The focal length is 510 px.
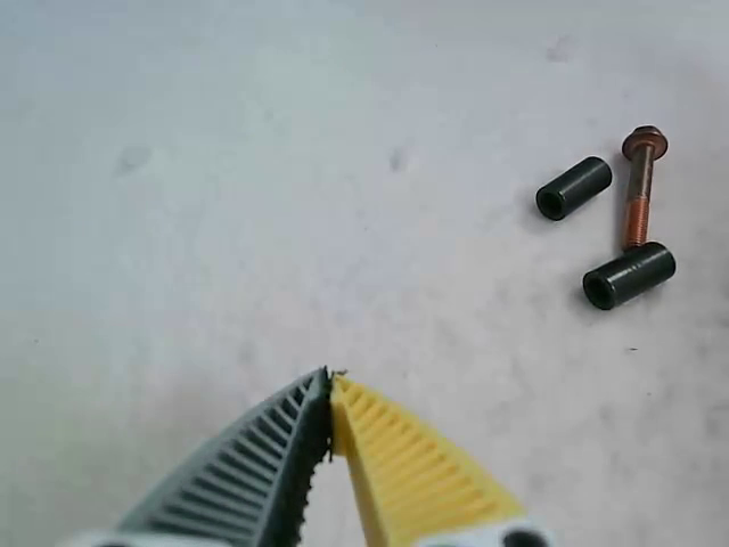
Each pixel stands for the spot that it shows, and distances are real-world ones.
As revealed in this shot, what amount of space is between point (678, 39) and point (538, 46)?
0.087 meters

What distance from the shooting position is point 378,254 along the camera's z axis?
23.2cm

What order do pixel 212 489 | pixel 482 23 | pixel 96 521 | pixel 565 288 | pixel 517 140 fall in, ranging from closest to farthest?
pixel 212 489 < pixel 96 521 < pixel 565 288 < pixel 517 140 < pixel 482 23

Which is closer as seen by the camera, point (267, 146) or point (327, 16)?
point (267, 146)

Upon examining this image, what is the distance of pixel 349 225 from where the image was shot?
242 mm

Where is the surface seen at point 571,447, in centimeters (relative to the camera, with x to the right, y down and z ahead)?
(7.2, 6.0, 18.2)

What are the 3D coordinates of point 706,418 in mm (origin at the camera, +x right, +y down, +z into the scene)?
(123, 52, 186)

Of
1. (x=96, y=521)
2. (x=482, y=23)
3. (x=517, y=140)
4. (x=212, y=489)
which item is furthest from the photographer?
(x=482, y=23)

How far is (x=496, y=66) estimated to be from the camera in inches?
12.00

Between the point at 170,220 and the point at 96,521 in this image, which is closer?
the point at 96,521

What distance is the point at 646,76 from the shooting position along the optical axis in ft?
0.967

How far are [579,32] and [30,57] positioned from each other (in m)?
0.348

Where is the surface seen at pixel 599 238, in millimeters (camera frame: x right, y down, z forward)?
(105, -17, 233)

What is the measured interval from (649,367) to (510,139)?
133 millimetres

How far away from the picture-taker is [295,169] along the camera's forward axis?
26.4 centimetres

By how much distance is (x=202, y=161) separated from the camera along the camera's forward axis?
270 millimetres

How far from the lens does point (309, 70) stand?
310 mm

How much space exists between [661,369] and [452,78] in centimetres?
19.3

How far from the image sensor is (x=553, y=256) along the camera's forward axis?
22.8 centimetres

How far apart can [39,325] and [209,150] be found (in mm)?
117

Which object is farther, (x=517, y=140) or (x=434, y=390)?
(x=517, y=140)

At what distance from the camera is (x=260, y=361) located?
0.205 metres

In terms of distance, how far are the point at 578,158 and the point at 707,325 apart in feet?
0.328
